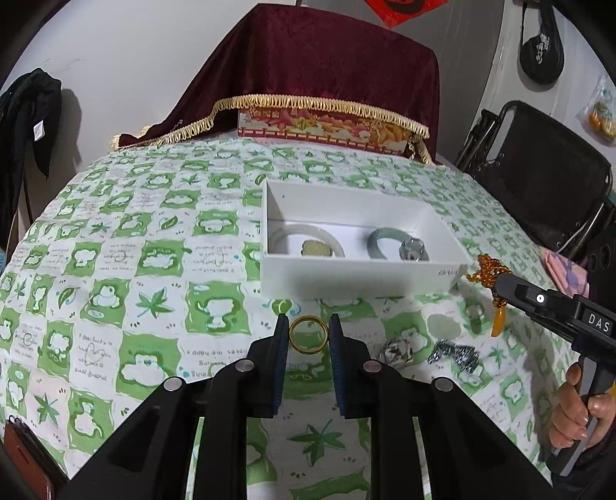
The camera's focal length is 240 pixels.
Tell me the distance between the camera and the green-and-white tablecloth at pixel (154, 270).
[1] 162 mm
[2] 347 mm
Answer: 1
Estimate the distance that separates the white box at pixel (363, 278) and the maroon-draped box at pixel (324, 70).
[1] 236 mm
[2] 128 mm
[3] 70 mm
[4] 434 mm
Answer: 4
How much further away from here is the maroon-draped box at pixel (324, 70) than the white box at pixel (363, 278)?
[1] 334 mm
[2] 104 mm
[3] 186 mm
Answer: 3
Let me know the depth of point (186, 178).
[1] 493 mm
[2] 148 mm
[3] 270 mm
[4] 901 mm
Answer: 3
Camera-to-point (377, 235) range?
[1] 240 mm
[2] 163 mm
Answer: 1
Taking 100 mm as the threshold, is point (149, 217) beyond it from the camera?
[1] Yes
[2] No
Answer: 1
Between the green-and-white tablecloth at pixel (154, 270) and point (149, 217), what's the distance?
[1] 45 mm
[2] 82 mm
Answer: 2
